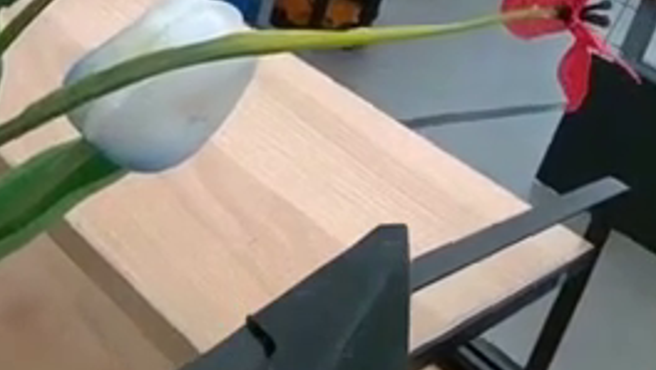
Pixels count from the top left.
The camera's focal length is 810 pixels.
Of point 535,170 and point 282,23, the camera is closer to point 535,170.
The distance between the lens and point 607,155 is 102.9 inches.
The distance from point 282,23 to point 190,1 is 128.0 inches.
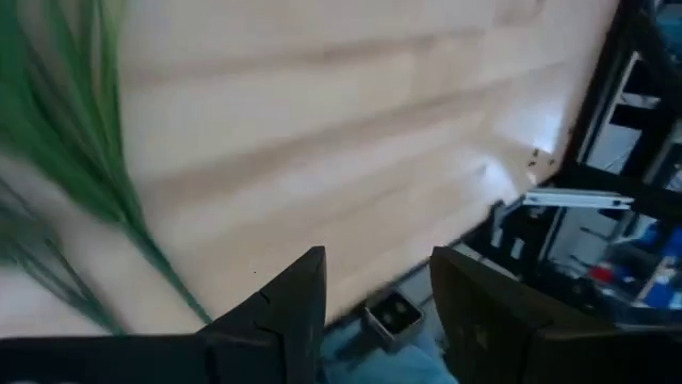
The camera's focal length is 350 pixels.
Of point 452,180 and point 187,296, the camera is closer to point 187,296.
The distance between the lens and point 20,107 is 4.8 inches.
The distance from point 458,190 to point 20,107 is 13.0 inches.
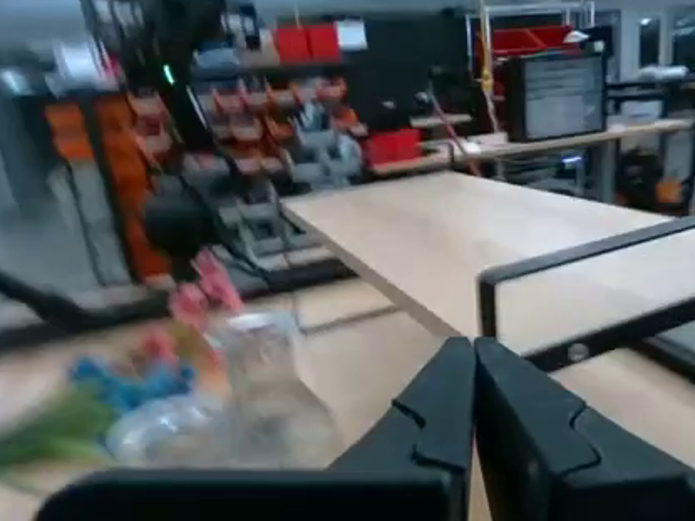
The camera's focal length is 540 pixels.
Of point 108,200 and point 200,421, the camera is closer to point 200,421.
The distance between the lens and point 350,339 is 23.2 inches.
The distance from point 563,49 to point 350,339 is 89.1 inches.
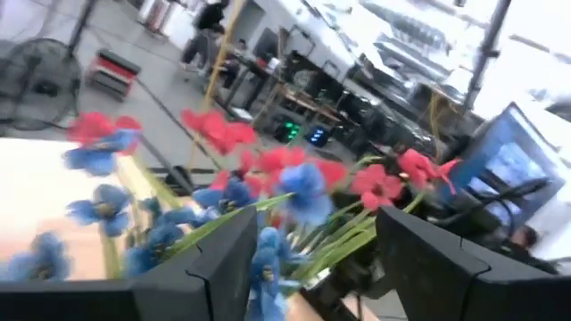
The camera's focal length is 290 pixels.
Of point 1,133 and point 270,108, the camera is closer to point 1,133.
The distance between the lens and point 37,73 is 60.8 inches.
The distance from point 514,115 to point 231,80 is 168.6 inches.
